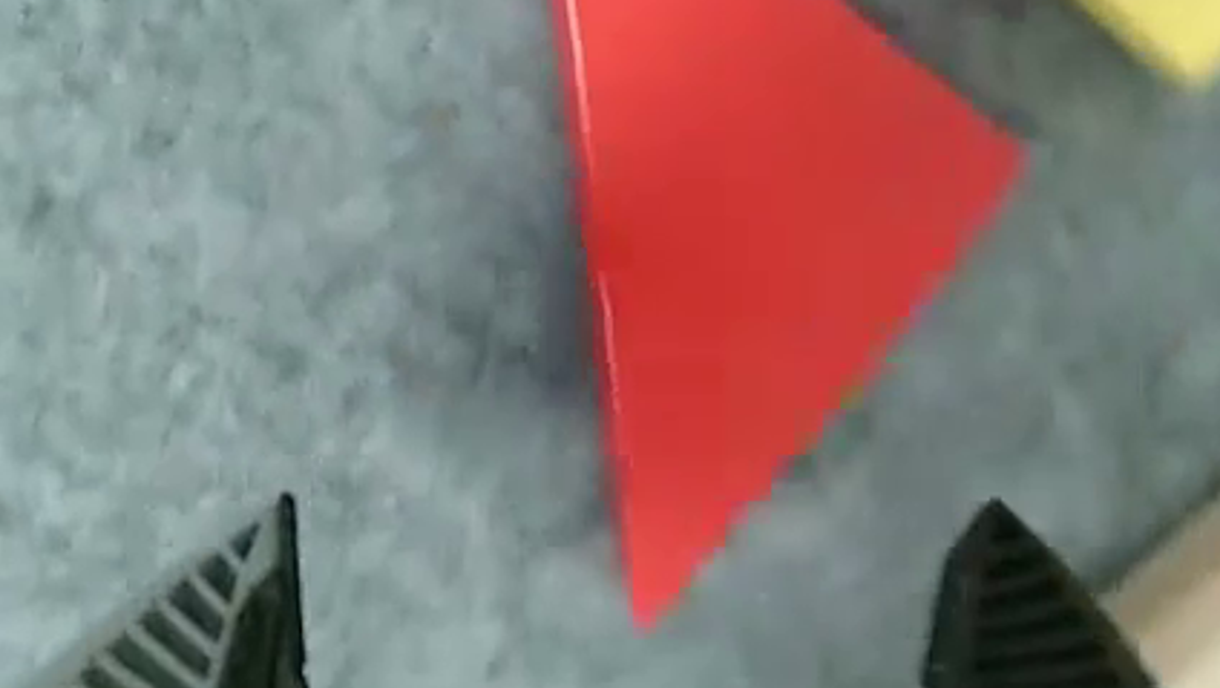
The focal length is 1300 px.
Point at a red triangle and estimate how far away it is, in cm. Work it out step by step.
Pixel: (789, 182)
Endpoints: (582, 195), (1010, 139)
Apparent size = √((1010 - 582)² + (195 - 139)²) = 432 px
Physical size ≈ 4.8 cm
Depth = focal length × physical size / apparent size = 1300 × 4.8 / 432 = 14.4 cm
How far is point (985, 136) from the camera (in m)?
0.15
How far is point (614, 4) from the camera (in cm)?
13.9
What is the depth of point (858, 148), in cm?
14.6
